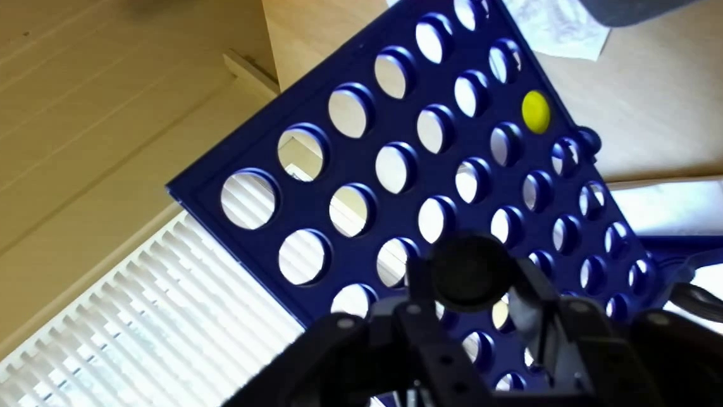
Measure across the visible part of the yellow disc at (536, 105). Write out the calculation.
Real size ≈ 2.6 cm
Edges: (536, 90), (536, 133)
Apparent size = 133 − 90 = 43 px
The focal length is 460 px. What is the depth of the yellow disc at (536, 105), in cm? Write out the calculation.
Depth = focal length × real size ÷ apparent size = 460 × 2.6 ÷ 43 = 27.8 cm
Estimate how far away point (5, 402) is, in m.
0.593
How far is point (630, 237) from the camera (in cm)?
31.8
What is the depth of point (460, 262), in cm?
16.2
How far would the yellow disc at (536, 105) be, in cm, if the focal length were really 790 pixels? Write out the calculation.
Depth = focal length × real size ÷ apparent size = 790 × 2.6 ÷ 43 = 47.8 cm
